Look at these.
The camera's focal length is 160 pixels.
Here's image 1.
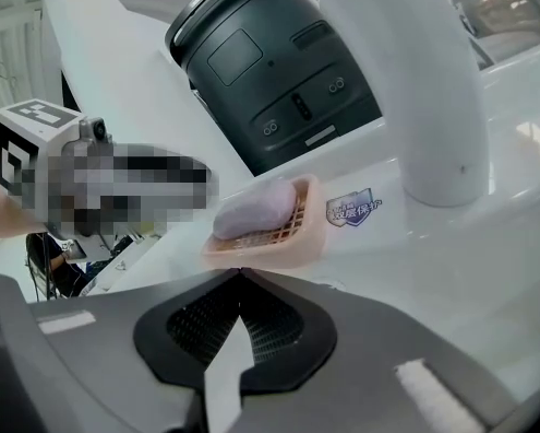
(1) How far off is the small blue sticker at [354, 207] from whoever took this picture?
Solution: 0.116 meters
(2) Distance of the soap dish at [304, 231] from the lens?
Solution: 0.119 meters
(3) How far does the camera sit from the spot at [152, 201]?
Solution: 0.102 meters
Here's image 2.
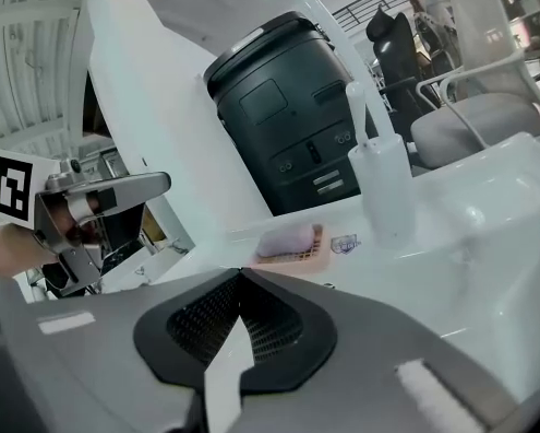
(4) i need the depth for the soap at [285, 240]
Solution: 0.253 meters
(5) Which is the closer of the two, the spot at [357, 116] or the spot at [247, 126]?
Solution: the spot at [357, 116]
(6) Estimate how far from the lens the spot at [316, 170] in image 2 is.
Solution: 0.590 meters
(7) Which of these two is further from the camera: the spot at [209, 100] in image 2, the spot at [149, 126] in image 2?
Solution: the spot at [209, 100] in image 2
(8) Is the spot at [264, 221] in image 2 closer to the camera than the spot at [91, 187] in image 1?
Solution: no
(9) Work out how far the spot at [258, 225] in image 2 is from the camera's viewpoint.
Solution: 0.360 meters
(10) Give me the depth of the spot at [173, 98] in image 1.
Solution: 0.347 meters
